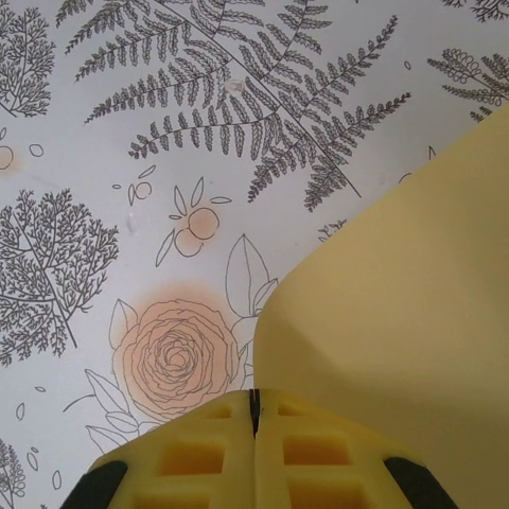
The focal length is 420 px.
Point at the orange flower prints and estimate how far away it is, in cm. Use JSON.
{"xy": [176, 355], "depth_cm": 13.0}
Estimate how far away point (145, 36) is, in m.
0.151
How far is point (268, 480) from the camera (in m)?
0.057
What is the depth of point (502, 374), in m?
0.110
